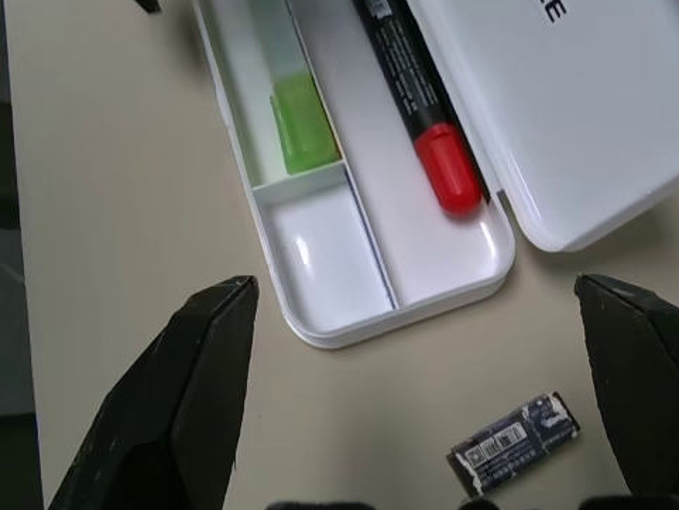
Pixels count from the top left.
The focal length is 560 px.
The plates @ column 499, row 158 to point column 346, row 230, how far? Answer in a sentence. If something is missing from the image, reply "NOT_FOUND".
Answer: NOT_FOUND
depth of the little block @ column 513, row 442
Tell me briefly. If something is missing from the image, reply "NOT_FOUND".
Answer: Close to 17.5 centimetres.
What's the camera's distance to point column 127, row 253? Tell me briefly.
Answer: Estimated at 21.6 centimetres.
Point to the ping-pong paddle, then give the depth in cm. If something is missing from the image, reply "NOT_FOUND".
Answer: NOT_FOUND
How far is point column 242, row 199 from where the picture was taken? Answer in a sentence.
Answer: I'd estimate 22.1 centimetres.
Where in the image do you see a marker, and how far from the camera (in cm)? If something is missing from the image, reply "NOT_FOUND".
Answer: column 411, row 82, 21.6 centimetres
